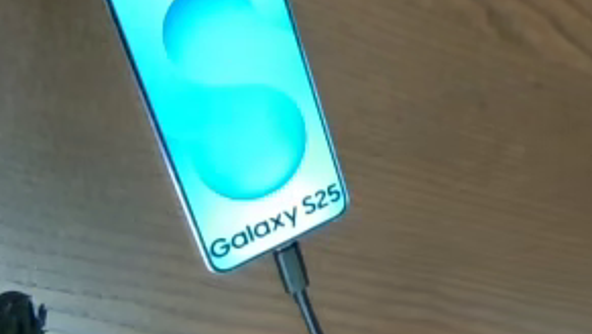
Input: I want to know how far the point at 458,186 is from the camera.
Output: Depth: 34.6 centimeters.
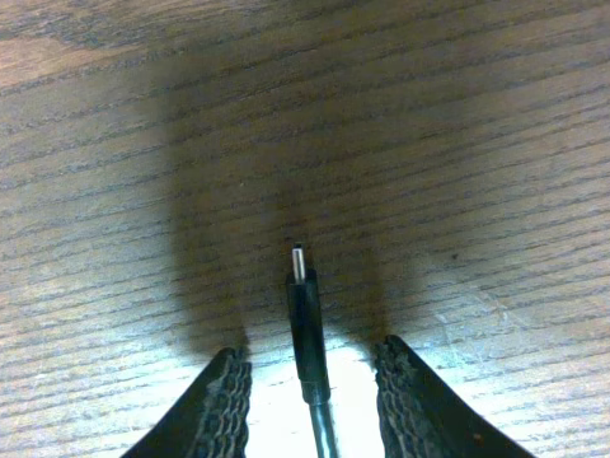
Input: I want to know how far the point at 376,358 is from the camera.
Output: Depth: 10.0 centimeters.
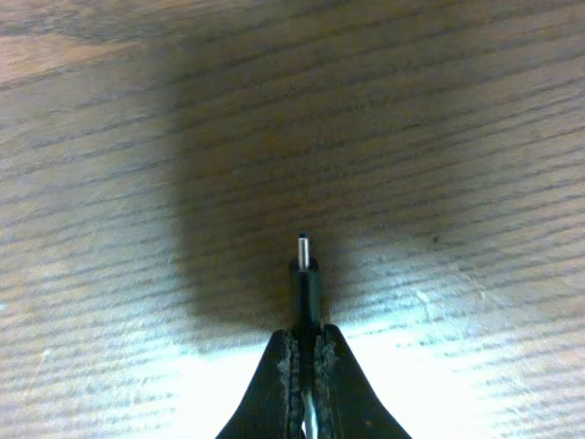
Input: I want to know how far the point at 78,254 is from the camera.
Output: Depth: 10.0 centimeters.
